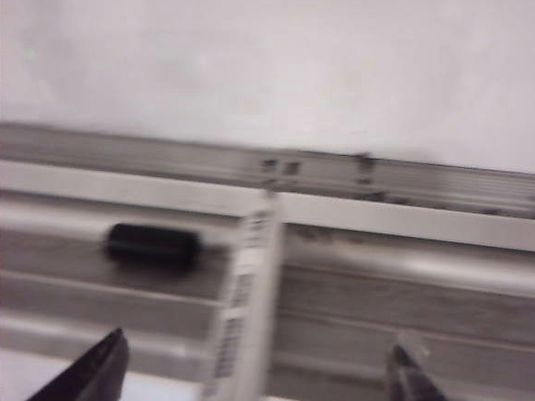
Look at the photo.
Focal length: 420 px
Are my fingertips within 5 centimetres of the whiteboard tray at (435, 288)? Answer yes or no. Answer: no
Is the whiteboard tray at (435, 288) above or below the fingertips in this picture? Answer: above
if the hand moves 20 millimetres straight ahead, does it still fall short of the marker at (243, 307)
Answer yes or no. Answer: no
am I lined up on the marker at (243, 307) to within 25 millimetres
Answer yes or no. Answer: yes
